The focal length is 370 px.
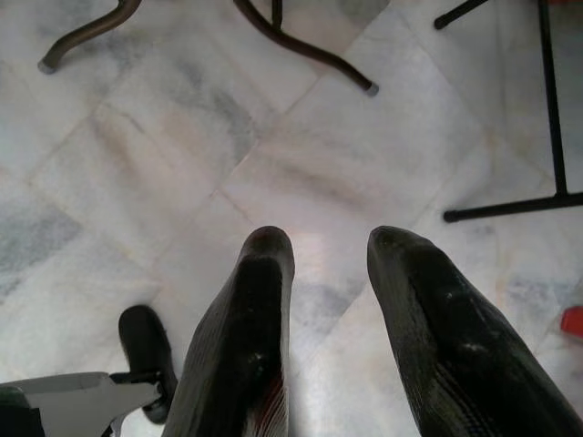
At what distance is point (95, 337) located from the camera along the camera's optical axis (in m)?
0.626

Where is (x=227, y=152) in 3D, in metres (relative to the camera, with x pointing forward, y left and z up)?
(0.692, 0.122, 0.119)

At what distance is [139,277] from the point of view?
647 millimetres

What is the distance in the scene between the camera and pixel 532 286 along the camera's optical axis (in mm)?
709

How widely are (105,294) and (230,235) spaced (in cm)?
23.9

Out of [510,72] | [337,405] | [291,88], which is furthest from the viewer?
[510,72]

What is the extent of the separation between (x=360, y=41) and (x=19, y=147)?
0.686m

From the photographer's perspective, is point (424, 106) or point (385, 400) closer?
point (385, 400)

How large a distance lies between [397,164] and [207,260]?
0.405 m

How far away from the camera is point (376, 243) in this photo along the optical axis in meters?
0.097

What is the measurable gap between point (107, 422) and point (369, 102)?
664 millimetres

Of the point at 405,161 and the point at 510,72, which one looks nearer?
the point at 405,161

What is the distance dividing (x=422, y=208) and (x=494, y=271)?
184mm

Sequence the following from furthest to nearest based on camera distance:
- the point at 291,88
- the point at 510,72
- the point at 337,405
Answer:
the point at 510,72
the point at 291,88
the point at 337,405

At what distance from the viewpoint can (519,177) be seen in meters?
0.754

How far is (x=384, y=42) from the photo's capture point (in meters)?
0.763

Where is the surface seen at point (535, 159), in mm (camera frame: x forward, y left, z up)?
(774, -514, 119)

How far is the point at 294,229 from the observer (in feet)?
2.233

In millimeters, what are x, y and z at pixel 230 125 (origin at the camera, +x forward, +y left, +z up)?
(701, 117, 173)

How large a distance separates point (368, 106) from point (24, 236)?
0.677 meters

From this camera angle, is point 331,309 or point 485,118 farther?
point 485,118

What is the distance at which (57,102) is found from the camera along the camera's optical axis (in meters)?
0.686

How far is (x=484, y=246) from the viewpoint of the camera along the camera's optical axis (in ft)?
2.333
